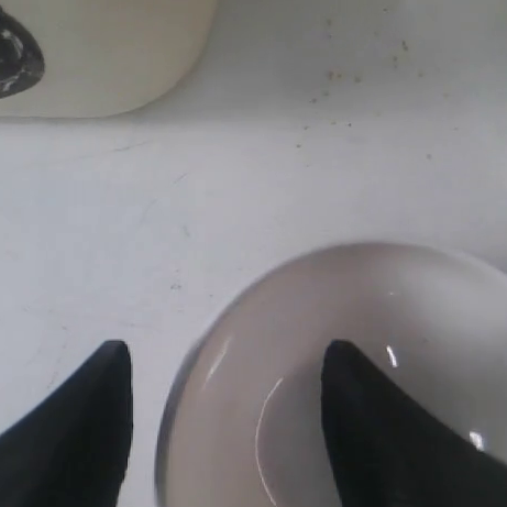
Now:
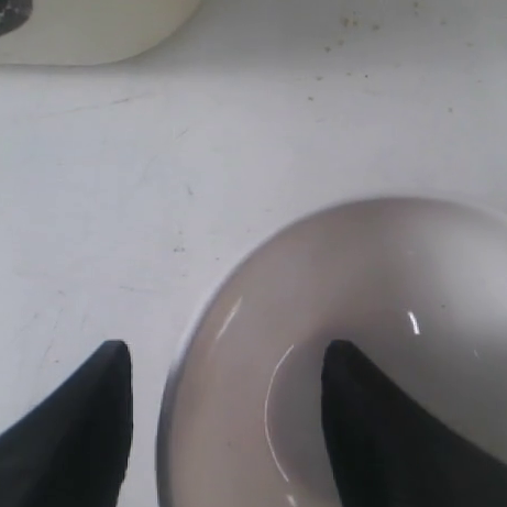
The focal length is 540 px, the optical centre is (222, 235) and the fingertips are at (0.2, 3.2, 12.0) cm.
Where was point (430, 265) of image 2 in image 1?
[407, 303]
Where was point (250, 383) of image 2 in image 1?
[241, 413]
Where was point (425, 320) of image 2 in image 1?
[403, 354]
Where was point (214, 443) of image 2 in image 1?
[207, 467]
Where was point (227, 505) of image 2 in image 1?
out of view
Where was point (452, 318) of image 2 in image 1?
[432, 351]
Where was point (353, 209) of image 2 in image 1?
[340, 252]
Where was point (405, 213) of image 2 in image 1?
[385, 257]
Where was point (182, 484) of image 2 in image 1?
[176, 500]
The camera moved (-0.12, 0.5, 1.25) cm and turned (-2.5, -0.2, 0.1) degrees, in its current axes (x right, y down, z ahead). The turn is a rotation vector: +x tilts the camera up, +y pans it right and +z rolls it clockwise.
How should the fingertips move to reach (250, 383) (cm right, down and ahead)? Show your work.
Same point in image 1: (241, 413)
Lens distortion: small
Corrected for the turn = (241, 413) rotated by (2.5, 0.2, -0.1) degrees = (243, 387)
Parallax in x = 243 - 250 = -7 px, too small to triangulate
Depth by eye: about 15.6 cm
Right of the camera = (x - centre x) * depth / focal length = (250 - 222) * 15.6 / 540 = 0.8 cm
Down from the camera = (y - centre y) * depth / focal length = (383 - 235) * 15.6 / 540 = 4.3 cm
Offset = (right, down, depth) - fingertips = (0.8, 4.3, 15.6) - (0.2, 3.2, 12.0) = (0.6, 1.1, 3.6) cm
Between the fingers? no
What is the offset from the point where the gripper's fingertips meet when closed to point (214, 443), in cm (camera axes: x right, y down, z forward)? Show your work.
Same point in image 1: (207, 467)
Lens distortion: small
Corrected for the turn = (207, 467) rotated by (2.5, 0.2, -0.1) degrees = (210, 440)
Parallax in x = 210 - 214 = -4 px, too small to triangulate
Depth by eye: about 13.5 cm
Right of the camera = (x - centre x) * depth / focal length = (214 - 222) * 13.5 / 540 = -0.2 cm
Down from the camera = (y - centre y) * depth / focal length = (443 - 235) * 13.5 / 540 = 5.2 cm
Offset = (right, down, depth) - fingertips = (-0.2, 5.2, 13.5) - (0.2, 3.2, 12.0) = (-0.4, 2.0, 1.5) cm
Between the fingers? no
